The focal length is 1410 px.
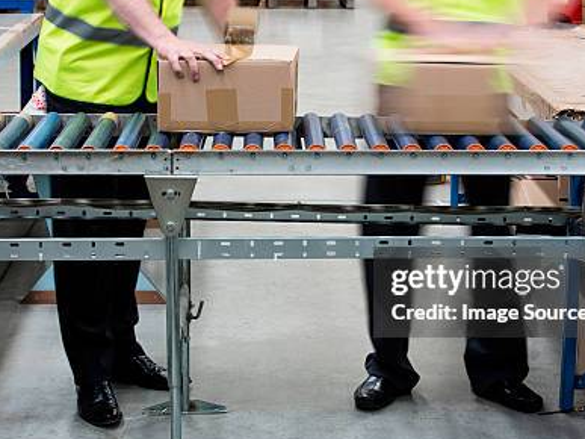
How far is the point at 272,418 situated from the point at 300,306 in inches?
43.7

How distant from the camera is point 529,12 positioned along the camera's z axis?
12.1 feet

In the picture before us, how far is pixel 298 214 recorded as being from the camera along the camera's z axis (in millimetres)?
3887

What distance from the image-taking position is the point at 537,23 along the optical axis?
12.2ft

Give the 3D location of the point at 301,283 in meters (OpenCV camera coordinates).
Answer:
(0.03, 0.25, 5.41)

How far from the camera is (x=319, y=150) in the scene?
3.35 m

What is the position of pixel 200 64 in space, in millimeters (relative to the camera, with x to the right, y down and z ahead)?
(-230, -387, 3523)

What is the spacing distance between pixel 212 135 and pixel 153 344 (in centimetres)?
129

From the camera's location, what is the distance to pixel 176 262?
3.41m

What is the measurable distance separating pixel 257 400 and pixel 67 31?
1.23 metres

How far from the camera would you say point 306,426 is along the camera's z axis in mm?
4000

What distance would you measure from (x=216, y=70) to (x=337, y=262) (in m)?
2.28

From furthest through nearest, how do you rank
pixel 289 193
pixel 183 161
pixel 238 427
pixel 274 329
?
pixel 289 193 → pixel 274 329 → pixel 238 427 → pixel 183 161

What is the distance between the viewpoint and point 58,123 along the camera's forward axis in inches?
147

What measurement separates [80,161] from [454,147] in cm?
91

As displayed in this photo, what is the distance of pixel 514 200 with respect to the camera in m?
5.25

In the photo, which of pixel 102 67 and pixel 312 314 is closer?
pixel 102 67

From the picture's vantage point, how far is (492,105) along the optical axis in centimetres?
348

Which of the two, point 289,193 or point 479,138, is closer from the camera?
point 479,138

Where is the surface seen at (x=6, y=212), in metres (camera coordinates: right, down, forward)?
(-0.79, -0.02, 3.89)

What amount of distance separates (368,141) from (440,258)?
44 cm

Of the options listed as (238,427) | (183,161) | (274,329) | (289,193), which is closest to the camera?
(183,161)

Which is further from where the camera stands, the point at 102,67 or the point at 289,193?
the point at 289,193
